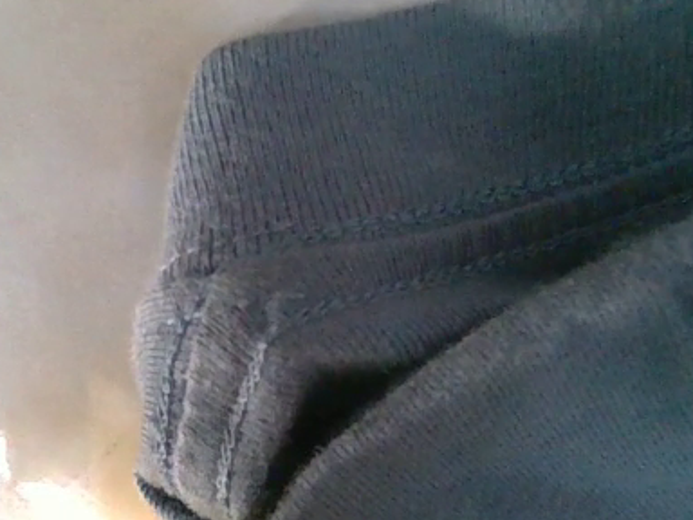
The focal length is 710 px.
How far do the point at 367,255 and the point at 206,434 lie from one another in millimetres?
27

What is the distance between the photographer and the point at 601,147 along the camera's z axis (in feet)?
0.28

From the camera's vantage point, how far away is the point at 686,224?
0.09 meters

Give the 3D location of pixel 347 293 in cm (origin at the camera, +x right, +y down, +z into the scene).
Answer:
(0.0, 0.4, 7.9)

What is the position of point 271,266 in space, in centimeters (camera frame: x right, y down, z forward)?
(-0.8, 0.1, 7.8)

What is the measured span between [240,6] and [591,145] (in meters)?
0.04

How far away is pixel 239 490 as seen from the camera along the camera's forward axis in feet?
0.25

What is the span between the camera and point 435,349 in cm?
7.8

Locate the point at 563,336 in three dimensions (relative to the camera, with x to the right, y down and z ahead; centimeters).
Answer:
(2.3, 0.8, 7.8)

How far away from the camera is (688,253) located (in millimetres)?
84

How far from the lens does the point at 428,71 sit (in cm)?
8.4

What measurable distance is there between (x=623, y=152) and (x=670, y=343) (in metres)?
0.02

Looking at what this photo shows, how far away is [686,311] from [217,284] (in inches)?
2.04

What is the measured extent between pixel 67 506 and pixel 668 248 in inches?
3.22

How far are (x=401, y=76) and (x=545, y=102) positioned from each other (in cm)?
1.7

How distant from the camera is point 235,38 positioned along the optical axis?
0.263ft

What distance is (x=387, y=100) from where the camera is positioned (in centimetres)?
8.3

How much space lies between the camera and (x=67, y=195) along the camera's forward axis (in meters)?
0.08
